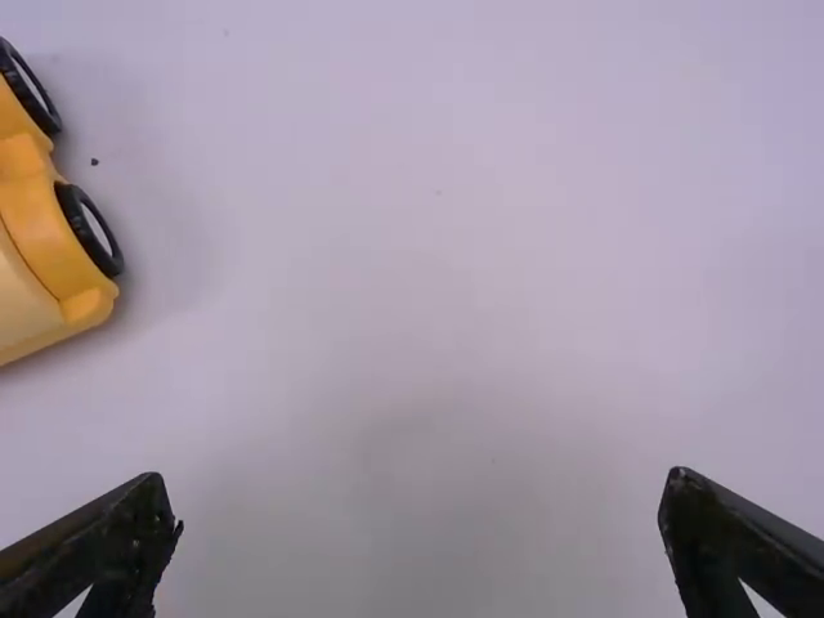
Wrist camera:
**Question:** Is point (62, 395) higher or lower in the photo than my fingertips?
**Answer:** In the photo, point (62, 395) appears higher than the fingertips.

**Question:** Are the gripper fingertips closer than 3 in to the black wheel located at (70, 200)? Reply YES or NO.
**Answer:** NO.

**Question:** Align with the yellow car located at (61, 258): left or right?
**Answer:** Left, I think.

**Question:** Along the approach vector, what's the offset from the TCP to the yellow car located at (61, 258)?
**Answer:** That'd be 4.3 cm.

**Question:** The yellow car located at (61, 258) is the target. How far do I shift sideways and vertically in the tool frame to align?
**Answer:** It's 8.5 cm to the left and 3.3 cm up in the gripper's frame.

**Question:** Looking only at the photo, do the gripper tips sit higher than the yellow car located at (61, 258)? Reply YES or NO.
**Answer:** NO.

